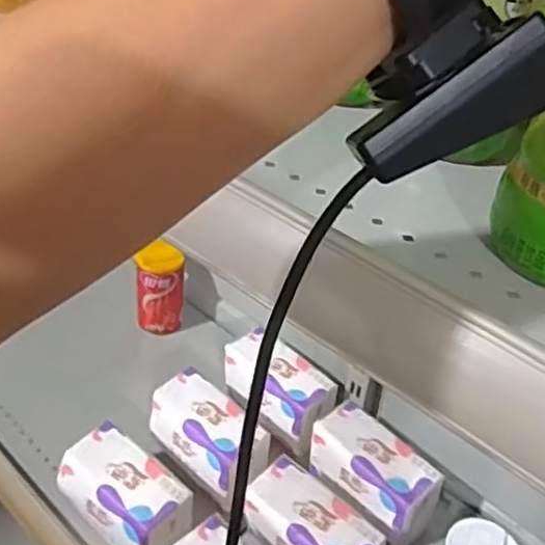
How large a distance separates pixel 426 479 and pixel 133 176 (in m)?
0.65

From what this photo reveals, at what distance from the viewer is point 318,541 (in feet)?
2.23

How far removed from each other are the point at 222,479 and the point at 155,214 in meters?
0.62

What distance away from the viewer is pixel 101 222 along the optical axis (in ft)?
0.54

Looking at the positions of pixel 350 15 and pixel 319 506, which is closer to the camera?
pixel 350 15

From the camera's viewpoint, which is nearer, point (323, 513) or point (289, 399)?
point (323, 513)

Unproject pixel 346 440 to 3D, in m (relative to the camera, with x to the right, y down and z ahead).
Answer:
(0.079, 0.176, 0.767)

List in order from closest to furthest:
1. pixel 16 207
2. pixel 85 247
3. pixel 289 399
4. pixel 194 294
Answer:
pixel 16 207
pixel 85 247
pixel 289 399
pixel 194 294

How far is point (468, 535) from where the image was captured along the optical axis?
65.3cm

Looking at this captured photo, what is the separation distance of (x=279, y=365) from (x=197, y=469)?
15.2 centimetres

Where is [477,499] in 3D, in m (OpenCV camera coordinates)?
(0.231, 0.253, 0.821)

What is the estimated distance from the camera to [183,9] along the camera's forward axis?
15.6 centimetres

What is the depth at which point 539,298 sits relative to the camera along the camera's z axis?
0.28 metres

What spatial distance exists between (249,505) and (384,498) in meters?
0.14

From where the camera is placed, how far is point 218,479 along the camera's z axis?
2.495ft

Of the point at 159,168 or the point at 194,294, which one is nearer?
the point at 159,168

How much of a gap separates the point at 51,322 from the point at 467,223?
750mm

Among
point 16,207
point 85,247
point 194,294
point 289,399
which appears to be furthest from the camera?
point 194,294

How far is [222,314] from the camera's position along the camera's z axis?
1003mm

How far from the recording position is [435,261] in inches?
11.72

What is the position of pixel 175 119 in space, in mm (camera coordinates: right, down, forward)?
(-23, -36, 161)

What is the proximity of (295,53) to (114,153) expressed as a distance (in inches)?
2.09

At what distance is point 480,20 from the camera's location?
0.671ft
